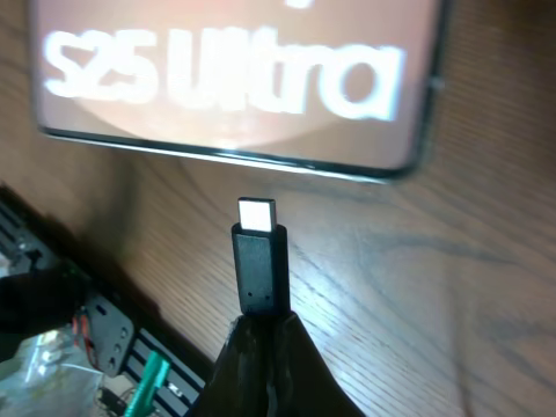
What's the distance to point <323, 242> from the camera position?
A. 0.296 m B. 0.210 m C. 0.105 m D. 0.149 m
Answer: A. 0.296 m
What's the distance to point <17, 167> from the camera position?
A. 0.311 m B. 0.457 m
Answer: B. 0.457 m
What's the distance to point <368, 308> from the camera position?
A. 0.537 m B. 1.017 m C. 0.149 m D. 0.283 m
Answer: D. 0.283 m
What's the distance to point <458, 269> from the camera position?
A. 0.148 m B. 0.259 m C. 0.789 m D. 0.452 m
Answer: B. 0.259 m
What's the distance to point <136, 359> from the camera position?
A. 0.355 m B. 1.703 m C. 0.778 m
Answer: A. 0.355 m
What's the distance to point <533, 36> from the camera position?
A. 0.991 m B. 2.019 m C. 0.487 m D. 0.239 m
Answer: D. 0.239 m
